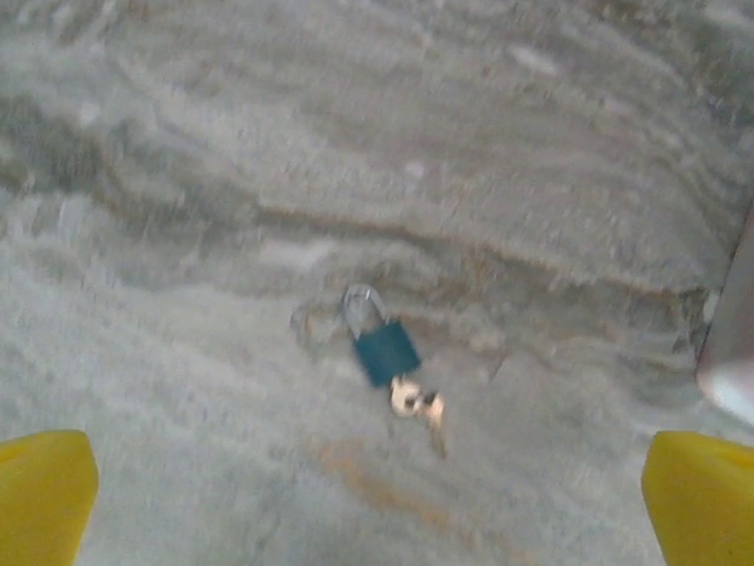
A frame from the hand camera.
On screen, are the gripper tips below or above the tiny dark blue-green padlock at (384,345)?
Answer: Below
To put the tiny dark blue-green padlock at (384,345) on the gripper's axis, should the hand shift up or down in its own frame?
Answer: Down
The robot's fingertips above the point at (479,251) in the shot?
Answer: No
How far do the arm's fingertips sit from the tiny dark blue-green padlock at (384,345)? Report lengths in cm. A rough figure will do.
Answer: About 17 cm
